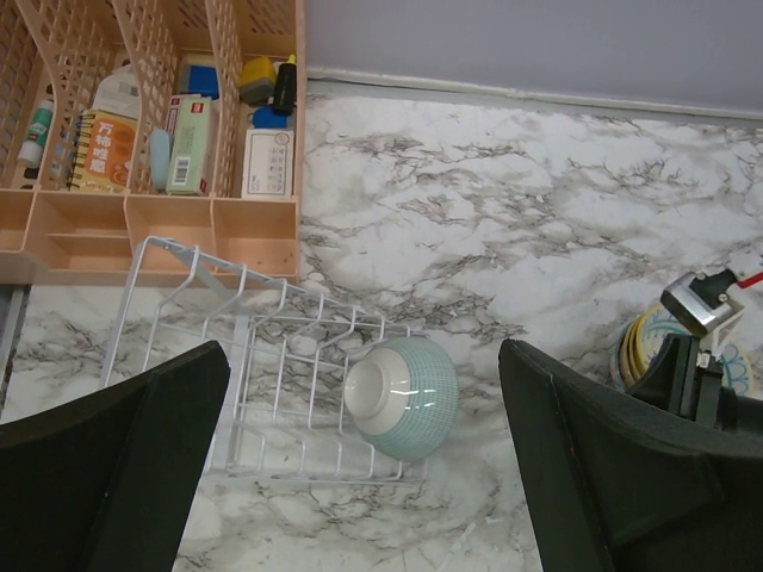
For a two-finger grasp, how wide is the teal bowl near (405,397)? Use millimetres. Approximately 98 millimetres.
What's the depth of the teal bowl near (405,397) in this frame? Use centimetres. 37.8 centimetres from the camera.
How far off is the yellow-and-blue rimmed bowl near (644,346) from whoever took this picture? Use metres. The camera is 0.475 metres from the yellow-and-blue rimmed bowl near (644,346).
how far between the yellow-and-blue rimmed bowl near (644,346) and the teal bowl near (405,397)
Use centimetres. 26.9 centimetres or so.
